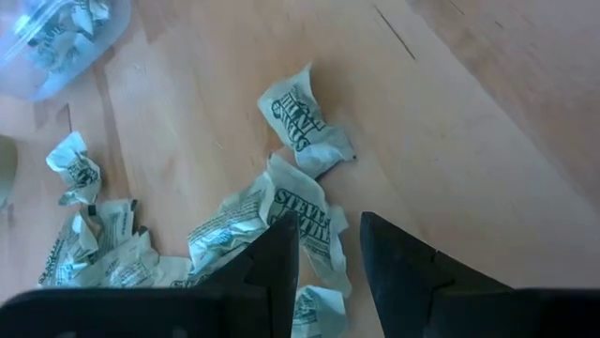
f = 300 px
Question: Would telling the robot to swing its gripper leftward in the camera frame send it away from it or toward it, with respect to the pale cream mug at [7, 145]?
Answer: Toward it

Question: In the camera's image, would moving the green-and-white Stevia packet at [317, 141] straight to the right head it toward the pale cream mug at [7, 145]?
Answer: No

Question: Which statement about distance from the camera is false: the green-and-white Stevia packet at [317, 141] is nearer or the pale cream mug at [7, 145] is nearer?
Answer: The pale cream mug is nearer

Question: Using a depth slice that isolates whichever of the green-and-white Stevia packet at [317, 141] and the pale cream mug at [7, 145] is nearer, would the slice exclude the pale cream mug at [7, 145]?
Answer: Yes

